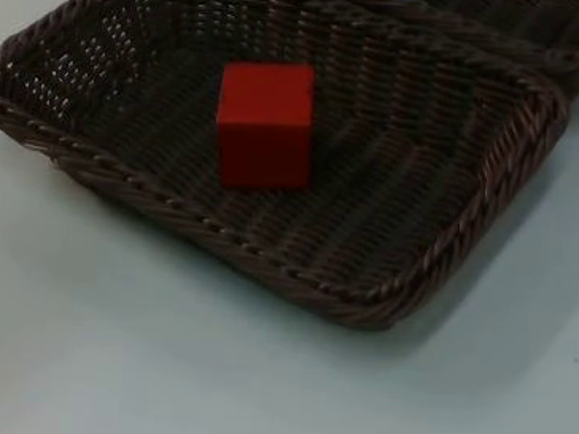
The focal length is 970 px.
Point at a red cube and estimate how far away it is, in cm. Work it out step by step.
Position in the image: (266, 105)
Edge pixels: (264, 64), (264, 186)
Span in pixels = 186 - 64 = 122 px
Actual span ≈ 6.7 cm
Distance from the camera = focal length * actual span / span in pixels = 970 * 6.7 / 122 = 53.3 cm
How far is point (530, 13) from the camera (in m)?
0.632
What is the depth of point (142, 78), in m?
0.612
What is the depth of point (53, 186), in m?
0.571
